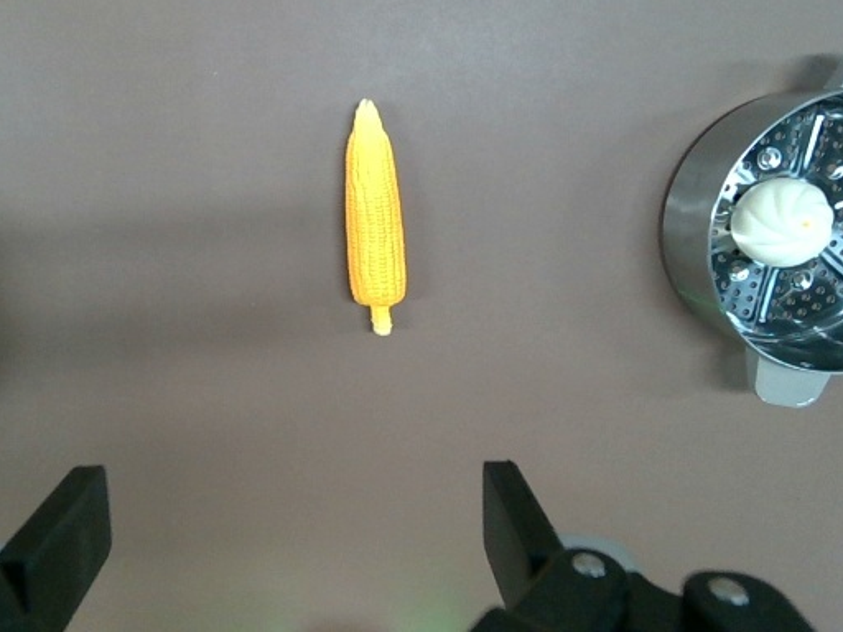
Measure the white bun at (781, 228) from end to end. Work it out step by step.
True size: about 7.9 cm
Endpoints: (781, 178), (781, 267)
Size in the image = 267 - 178 = 89 px
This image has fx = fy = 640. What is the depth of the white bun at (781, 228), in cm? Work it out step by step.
Distance = focal length * true size / size in the image = 640 * 7.9 / 89 = 56.8 cm
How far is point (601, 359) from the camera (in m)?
0.612
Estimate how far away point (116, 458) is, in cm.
63.2
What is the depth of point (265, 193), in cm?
58.2
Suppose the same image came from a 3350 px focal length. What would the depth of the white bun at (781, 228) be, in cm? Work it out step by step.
Distance = focal length * true size / size in the image = 3350 * 7.9 / 89 = 297.4 cm
